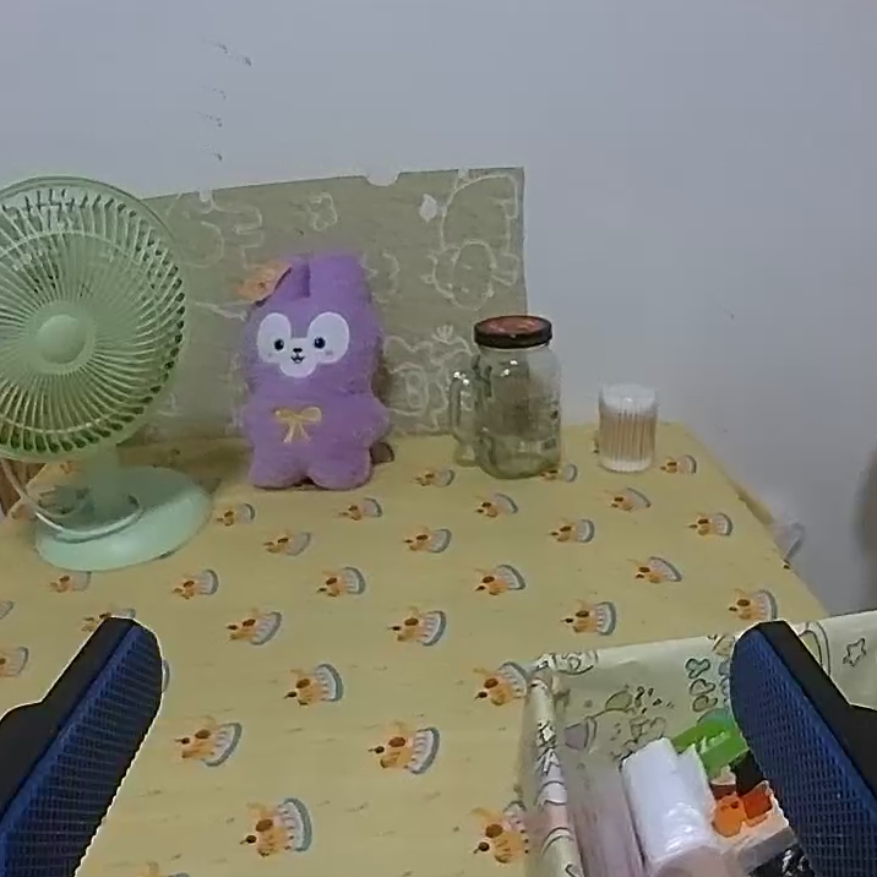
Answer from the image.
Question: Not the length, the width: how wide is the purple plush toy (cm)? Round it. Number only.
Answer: 12

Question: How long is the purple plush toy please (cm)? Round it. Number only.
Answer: 22

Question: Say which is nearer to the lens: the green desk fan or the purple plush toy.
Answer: green desk fan

